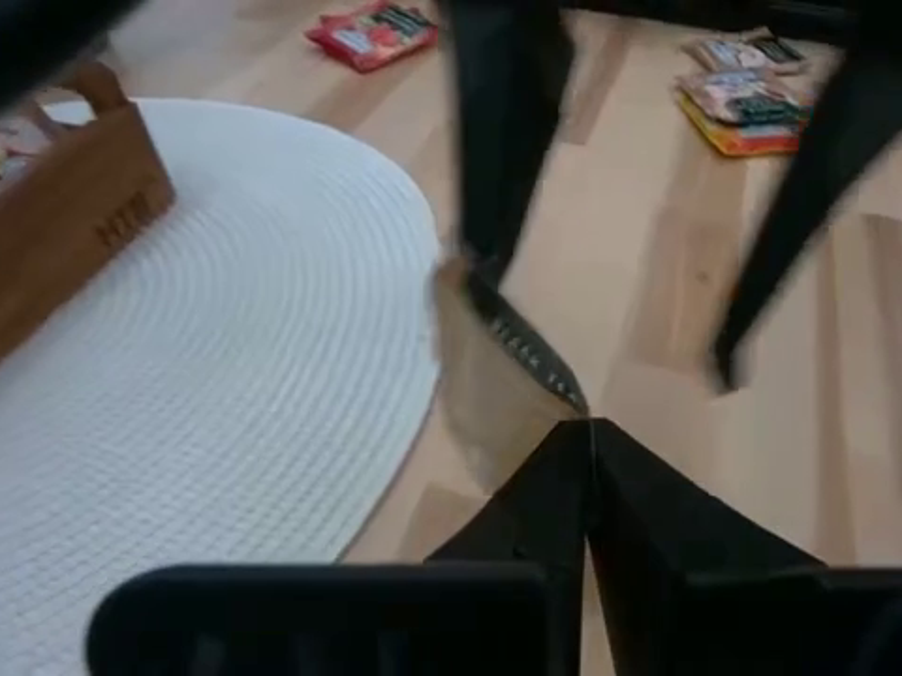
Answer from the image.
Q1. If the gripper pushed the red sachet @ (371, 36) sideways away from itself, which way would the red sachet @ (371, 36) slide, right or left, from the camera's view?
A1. left

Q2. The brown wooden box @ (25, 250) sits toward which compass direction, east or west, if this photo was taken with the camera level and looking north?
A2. west

